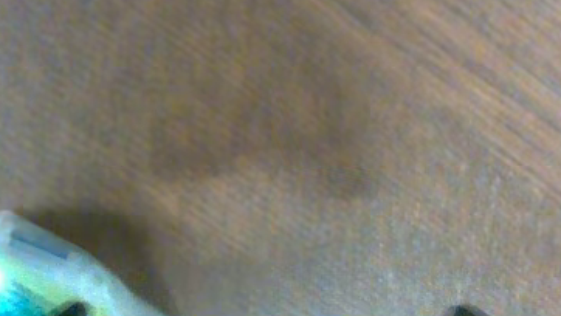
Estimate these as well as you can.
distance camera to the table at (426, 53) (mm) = 128
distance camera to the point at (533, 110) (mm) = 134
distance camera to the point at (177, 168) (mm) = 121
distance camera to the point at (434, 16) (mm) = 128
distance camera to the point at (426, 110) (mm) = 130
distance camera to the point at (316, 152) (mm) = 126
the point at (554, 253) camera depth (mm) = 138
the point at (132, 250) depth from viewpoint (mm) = 121
